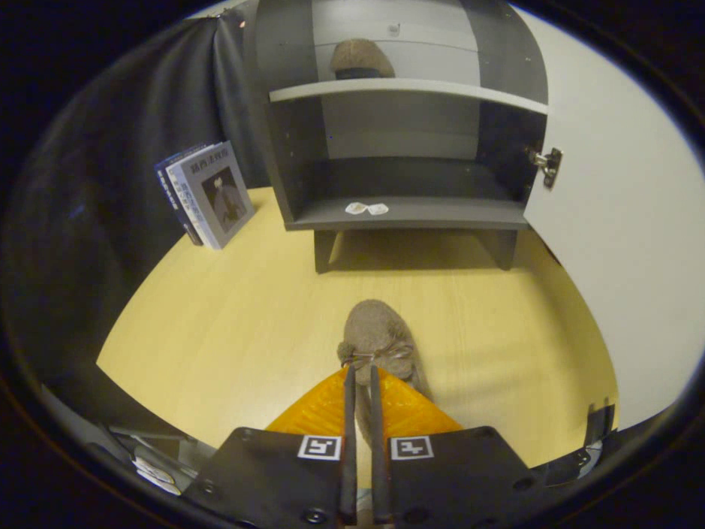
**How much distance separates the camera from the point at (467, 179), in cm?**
The depth is 40.5 centimeters.

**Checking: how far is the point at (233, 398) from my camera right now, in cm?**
I'd say 24.3 centimeters.

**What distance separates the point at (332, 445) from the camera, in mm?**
61 millimeters, roughly.

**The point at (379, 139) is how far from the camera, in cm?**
Close to 51.4 centimeters.

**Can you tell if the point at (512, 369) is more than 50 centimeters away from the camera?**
no

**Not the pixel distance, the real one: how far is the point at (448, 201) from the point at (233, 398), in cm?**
They're about 43.3 centimeters apart.

